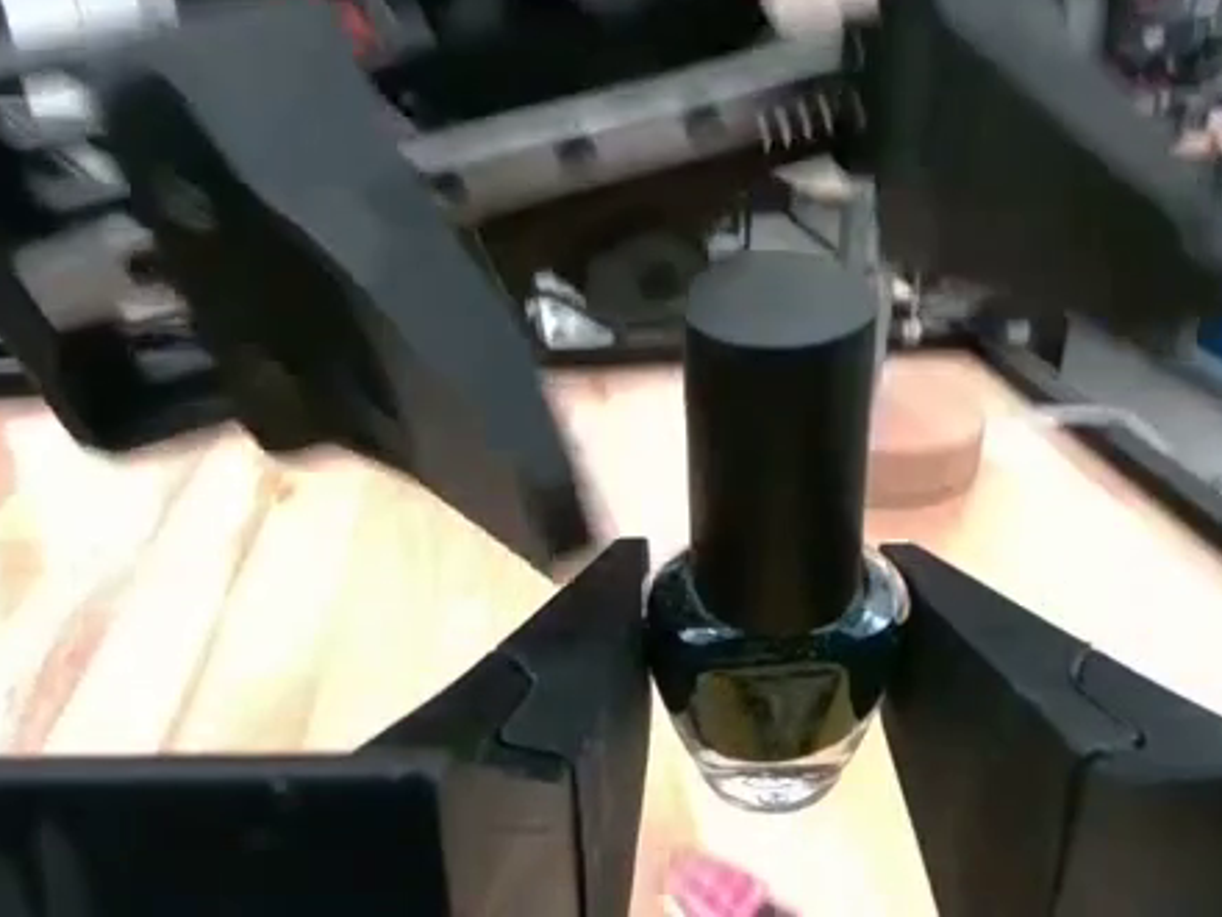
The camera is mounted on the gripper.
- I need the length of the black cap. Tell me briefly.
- About 3.5 cm, I think.
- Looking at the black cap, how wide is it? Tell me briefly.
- About 1.5 cm.
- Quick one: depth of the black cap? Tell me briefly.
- That's 7.0 cm.
